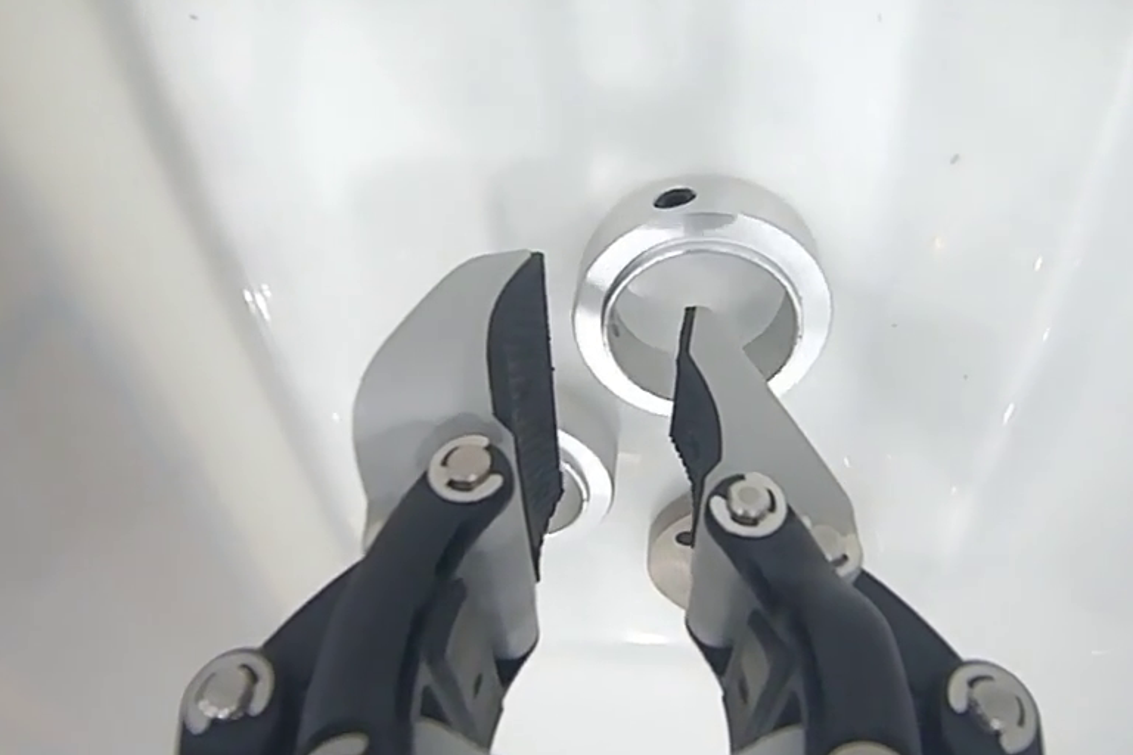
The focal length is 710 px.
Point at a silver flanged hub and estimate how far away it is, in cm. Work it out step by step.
Pixel: (673, 245)
Edge pixels: (574, 314), (821, 268)
Span in pixels = sqrt((821 - 574)^2 + (314 - 268)^2) = 251 px
True span ≈ 4.8 cm
Depth = focal length * true span / span in pixels = 710 * 4.8 / 251 = 13.6 cm
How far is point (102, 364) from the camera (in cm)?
16.6
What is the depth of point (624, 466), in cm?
18.2
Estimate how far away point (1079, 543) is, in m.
0.187
